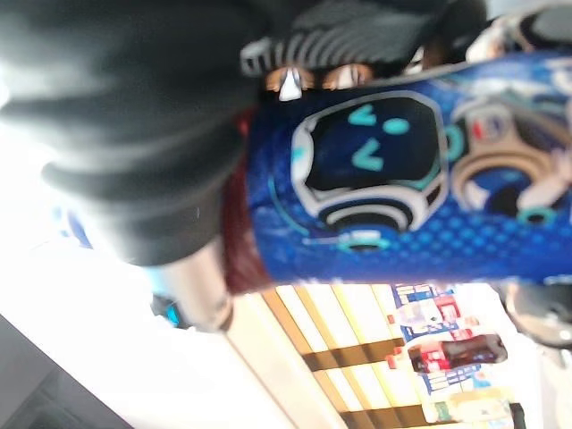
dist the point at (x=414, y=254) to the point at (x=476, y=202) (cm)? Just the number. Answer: 1.7
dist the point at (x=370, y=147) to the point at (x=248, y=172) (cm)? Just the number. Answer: 3.0
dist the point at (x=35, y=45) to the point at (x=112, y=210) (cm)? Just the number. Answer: 3.1
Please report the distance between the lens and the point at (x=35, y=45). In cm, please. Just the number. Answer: 4.1
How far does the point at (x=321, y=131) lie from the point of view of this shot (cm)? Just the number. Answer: 6.7
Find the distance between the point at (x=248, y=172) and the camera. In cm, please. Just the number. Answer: 7.3
